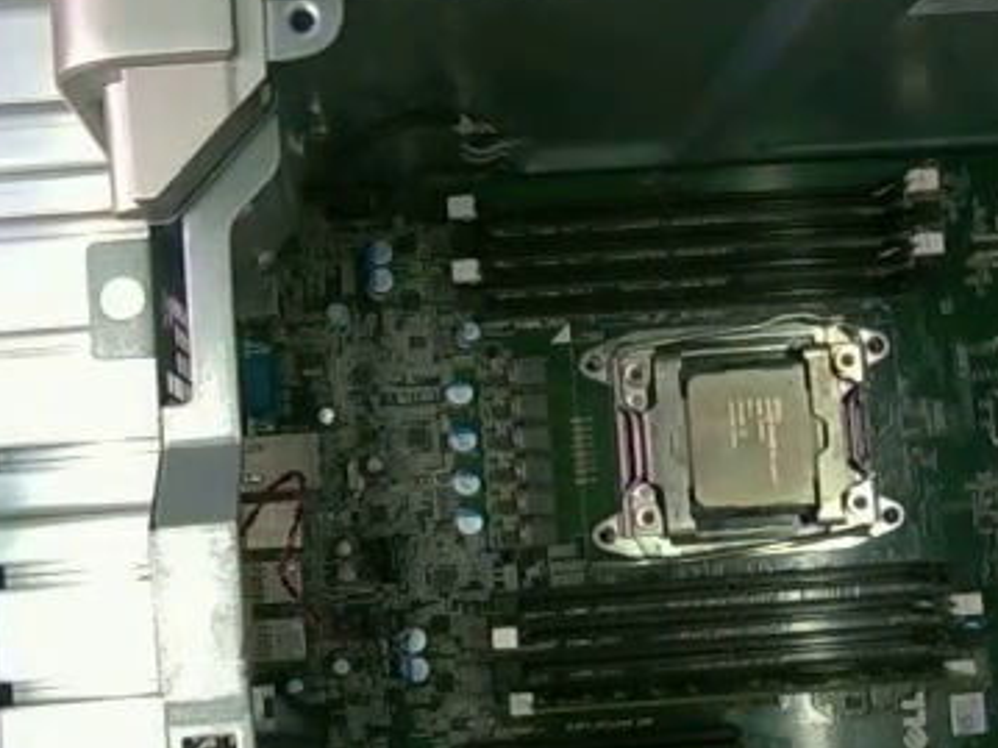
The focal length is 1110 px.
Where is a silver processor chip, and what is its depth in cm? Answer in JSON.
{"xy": [754, 429], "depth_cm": 35.3}
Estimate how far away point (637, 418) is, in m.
0.355
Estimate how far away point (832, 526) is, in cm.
35.6
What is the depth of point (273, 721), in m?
0.343
